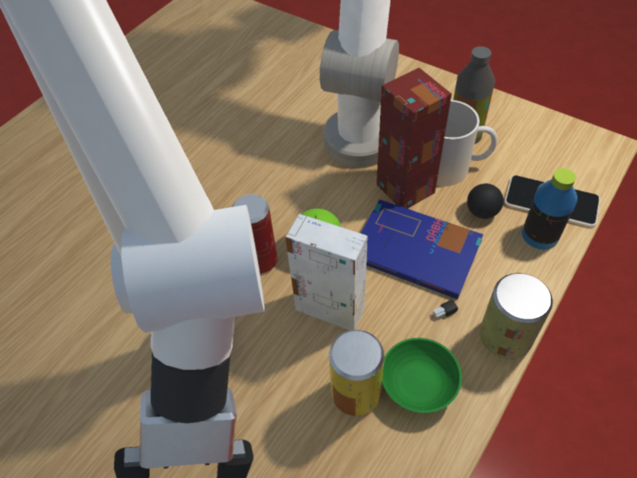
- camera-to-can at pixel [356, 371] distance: 71.0cm
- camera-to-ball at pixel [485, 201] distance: 94.7cm
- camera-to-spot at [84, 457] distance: 78.6cm
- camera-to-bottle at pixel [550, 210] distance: 87.7cm
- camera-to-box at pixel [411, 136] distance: 86.9cm
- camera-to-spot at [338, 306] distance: 83.7cm
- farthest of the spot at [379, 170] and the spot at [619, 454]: the spot at [619, 454]
